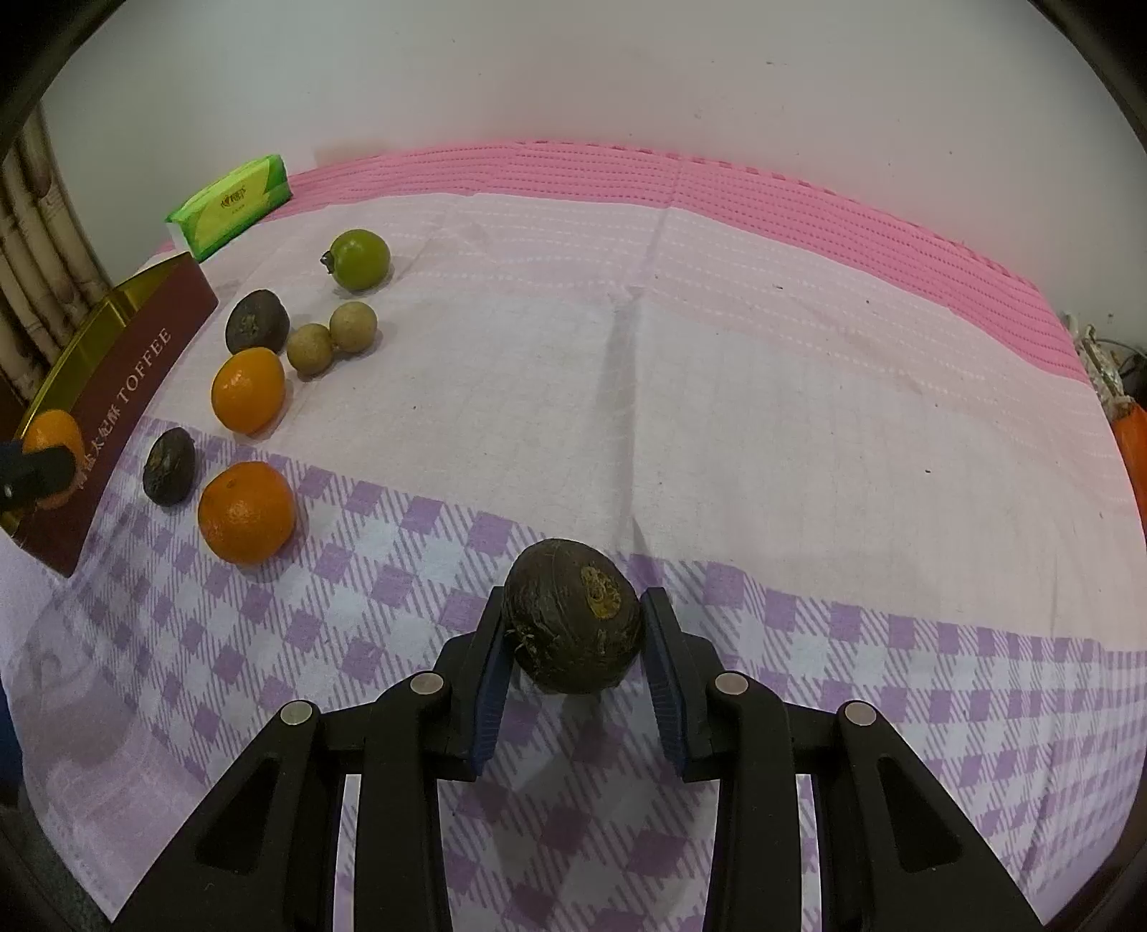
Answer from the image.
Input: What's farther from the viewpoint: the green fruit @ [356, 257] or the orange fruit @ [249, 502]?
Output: green fruit
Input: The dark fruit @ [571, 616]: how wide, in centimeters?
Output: 3.2
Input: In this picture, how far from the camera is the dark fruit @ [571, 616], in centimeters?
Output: 9.8
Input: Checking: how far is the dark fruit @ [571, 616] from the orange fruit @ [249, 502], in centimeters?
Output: 11.1
